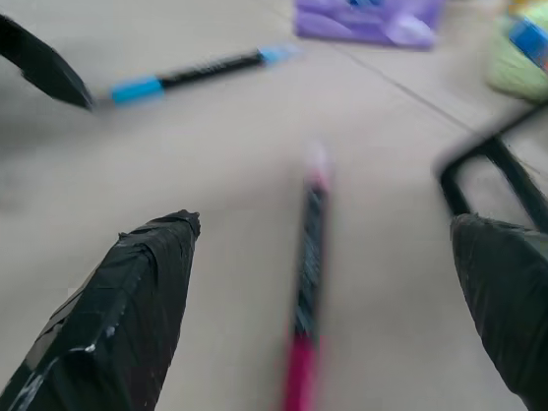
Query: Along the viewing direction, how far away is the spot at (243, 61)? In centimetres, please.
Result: Somewhere near 27.9 centimetres.
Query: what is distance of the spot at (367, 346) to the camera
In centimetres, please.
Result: Depth: 14.1 centimetres.
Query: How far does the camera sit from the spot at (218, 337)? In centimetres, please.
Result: Looks like 14.4 centimetres.
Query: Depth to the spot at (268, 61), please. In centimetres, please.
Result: The depth is 28.5 centimetres.
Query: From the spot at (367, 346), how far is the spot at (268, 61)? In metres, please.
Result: They're about 0.217 metres apart.
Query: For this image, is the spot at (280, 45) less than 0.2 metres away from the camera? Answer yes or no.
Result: no
